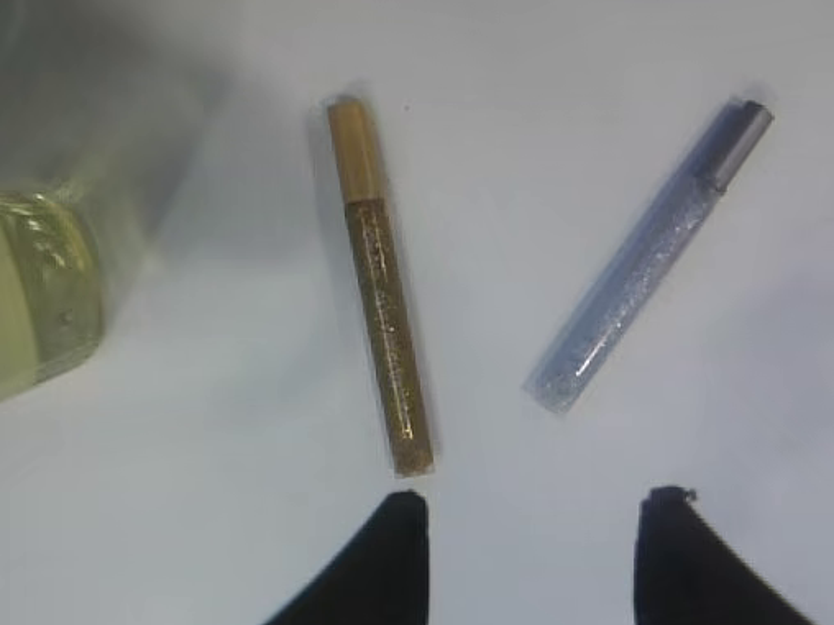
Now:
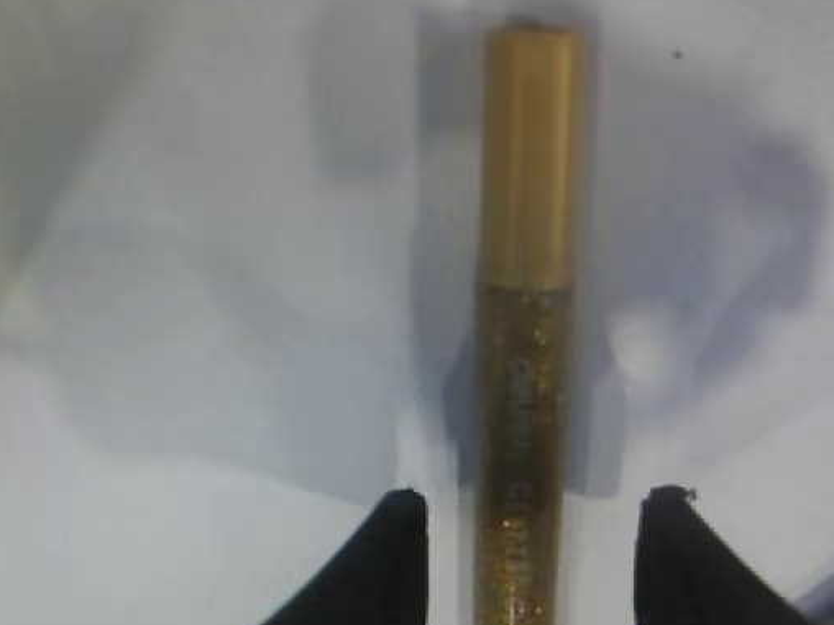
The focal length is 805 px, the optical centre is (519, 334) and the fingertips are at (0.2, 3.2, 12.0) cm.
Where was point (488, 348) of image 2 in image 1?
[353, 229]
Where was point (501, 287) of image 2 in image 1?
[353, 202]
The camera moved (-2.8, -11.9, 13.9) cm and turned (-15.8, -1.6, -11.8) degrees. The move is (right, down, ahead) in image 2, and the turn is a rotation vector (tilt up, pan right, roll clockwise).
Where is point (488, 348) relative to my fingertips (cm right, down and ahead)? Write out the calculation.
Match in image 1: (353, 229)
Lens distortion: small
Without the rotation = (353, 229) rotated by (15.8, 1.6, 11.8) degrees = (414, -42)
Disparity in y = -42 − 348 = -390 px
Pixels from centre = -42 − 334 = -376 px
Depth = (focal length × move down − pixels from centre × move ahead) / disparity = (805 × (-11.9) − (-376) × 13.9) / (-390) = (-9579.5 − (-5226.4)) / (-390) = -4353.1 / (-390) = 11.2 cm
Right of the camera = (x − centre x) × depth / focal length = (488 − 519) × 11.2 / 805 = -0.4 cm
Down from the camera = (y − centre y) × depth / focal length = (348 − 334) × 11.2 / 805 = 0.2 cm
From the fingertips = (right, down, depth) − fingertips = (-0.4, 0.2, 11.2) − (0.2, 3.2, 12.0) = (-0.6, -3.0, -0.8) cm
Between the fingers? no
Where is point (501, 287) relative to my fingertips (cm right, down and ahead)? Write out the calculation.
Match in image 1: (353, 202)
Lens distortion: small
Without the rotation = (353, 202) rotated by (15.8, 1.6, 11.8) degrees = (419, -74)
Disparity in y = -74 − 287 = -361 px
Pixels from centre = -74 − 334 = -408 px
Depth = (focal length × move down − pixels from centre × move ahead) / disparity = (805 × (-11.9) − (-408) × 13.9) / (-361) = (-9579.5 − (-5671.2)) / (-361) = -3908.3 / (-361) = 10.8 cm
Right of the camera = (x − centre x) × depth / focal length = (501 − 519) × 10.8 / 805 = -0.2 cm
Down from the camera = (y − centre y) × depth / focal length = (287 − 334) × 10.8 / 805 = -0.6 cm
From the fingertips = (right, down, depth) − fingertips = (-0.2, -0.6, 10.8) − (0.2, 3.2, 12.0) = (-0.4, -3.8, -1.2) cm
Between the fingers? no
